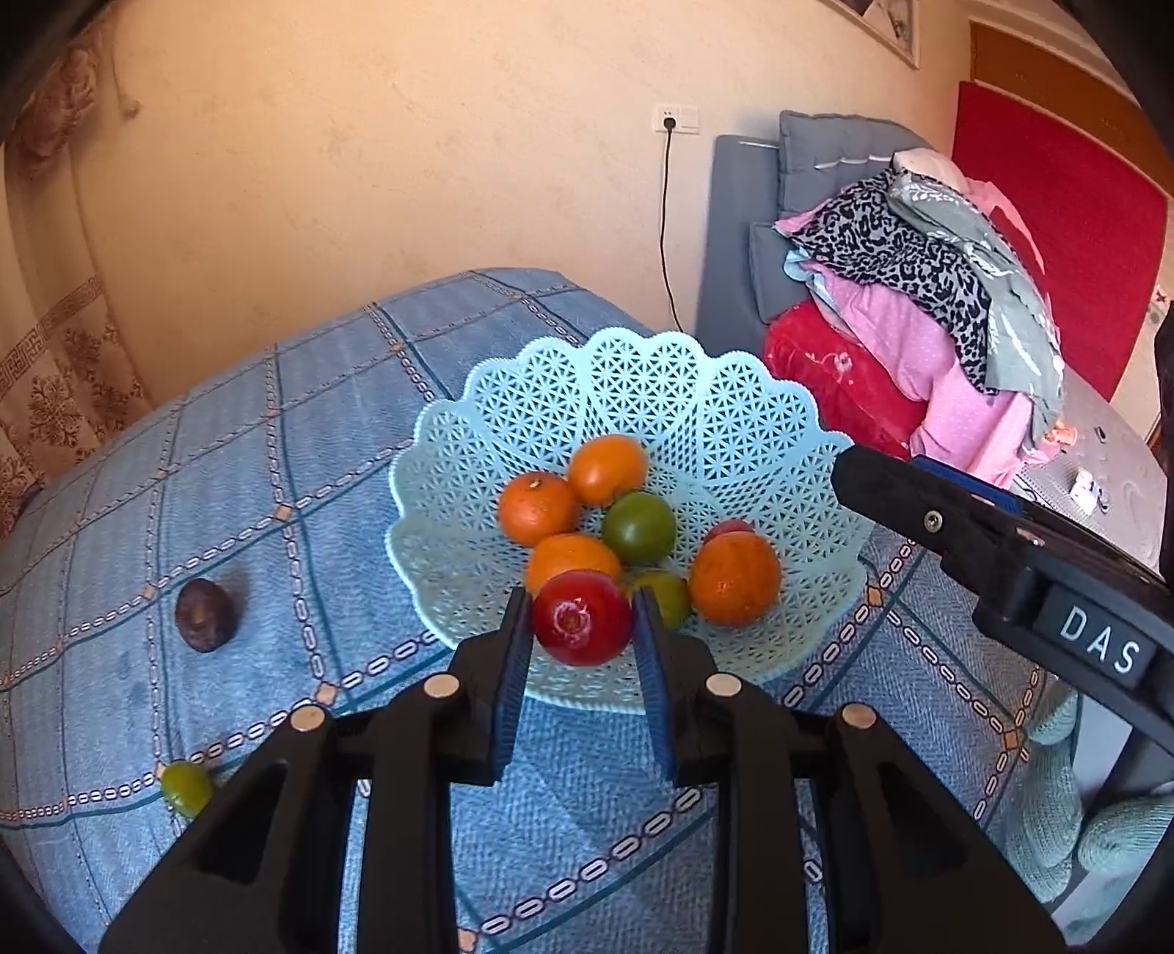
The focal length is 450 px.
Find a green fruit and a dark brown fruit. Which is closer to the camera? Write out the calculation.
Green fruit: at (637, 525), depth ≈ 19.7 cm
Dark brown fruit: at (205, 617), depth ≈ 17.2 cm
Comparison: 17.2 < 19.7
Answer: dark brown fruit
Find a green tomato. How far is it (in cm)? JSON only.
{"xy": [674, 604], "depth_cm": 17.5}
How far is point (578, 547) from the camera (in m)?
0.186
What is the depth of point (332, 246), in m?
0.808
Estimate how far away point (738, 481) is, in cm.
24.1
